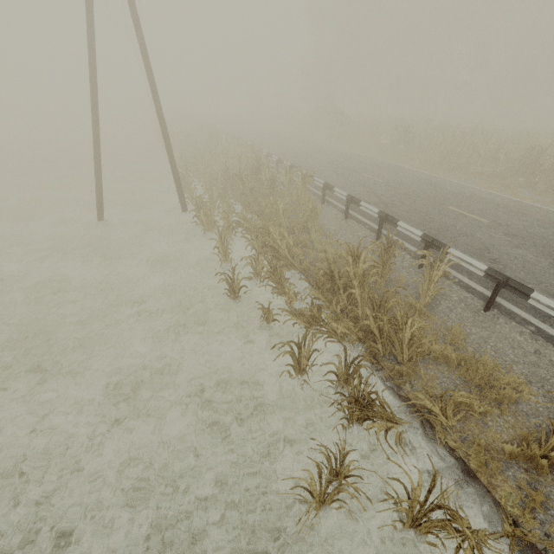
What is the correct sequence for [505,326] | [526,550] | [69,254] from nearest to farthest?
[526,550]
[505,326]
[69,254]

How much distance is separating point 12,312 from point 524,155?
76.1ft

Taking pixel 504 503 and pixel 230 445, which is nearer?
pixel 504 503

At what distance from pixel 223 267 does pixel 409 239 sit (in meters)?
6.37

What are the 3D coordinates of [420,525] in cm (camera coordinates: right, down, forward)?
(184, 319, 355)

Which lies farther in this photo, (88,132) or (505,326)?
(88,132)

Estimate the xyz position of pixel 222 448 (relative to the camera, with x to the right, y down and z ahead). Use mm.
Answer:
(-1005, 3140, 5062)

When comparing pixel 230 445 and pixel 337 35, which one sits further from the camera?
pixel 337 35

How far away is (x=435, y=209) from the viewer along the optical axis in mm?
11266

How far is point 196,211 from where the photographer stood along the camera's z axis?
1170 centimetres

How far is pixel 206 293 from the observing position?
894cm

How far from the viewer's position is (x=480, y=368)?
471 cm

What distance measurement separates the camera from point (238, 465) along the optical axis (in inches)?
190

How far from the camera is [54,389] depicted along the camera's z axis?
621 centimetres

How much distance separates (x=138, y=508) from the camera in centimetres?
438

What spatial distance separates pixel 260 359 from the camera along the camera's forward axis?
21.9 feet

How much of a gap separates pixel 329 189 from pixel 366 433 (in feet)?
33.2

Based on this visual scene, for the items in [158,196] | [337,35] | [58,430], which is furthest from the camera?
[337,35]

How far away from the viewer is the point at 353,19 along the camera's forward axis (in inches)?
1335

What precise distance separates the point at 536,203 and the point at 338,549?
1503 centimetres

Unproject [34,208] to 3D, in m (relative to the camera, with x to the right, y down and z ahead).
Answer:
(-13.91, -3.94, 15.87)
